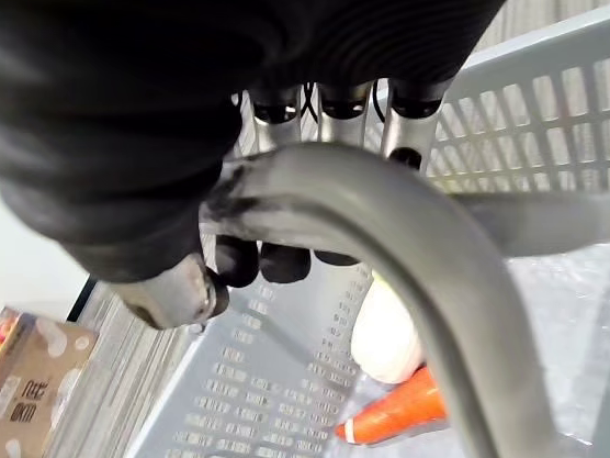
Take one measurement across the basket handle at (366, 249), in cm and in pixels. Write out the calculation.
True span ≈ 9.2 cm
Endpoints: (264, 154), (554, 425)
Span in the image = √((554 - 264)² + (425 - 154)²) = 397 px
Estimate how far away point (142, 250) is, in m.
0.07
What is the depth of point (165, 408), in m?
0.24
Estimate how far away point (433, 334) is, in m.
0.07
